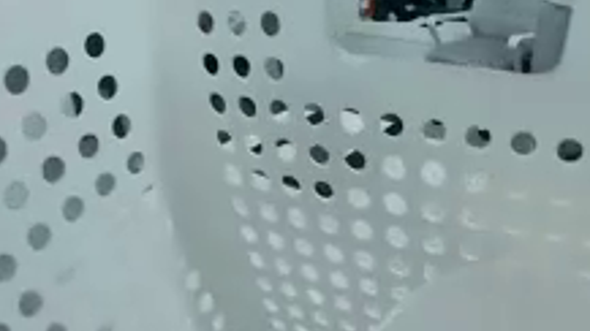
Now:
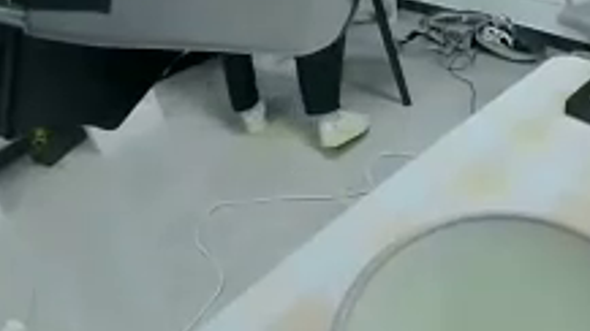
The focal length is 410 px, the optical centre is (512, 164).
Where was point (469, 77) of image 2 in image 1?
hidden
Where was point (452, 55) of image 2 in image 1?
hidden
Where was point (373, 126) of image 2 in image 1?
hidden
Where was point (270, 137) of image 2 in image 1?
hidden
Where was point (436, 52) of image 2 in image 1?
hidden
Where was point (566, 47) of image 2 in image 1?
hidden
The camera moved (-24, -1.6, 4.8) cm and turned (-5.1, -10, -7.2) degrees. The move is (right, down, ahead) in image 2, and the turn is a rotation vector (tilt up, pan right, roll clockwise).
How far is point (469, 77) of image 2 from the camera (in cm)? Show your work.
Match in image 1: hidden, so can't triangulate
Depth ≈ 213.5 cm
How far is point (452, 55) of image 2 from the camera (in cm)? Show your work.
Match in image 1: hidden, so can't triangulate
Depth ≈ 233.3 cm
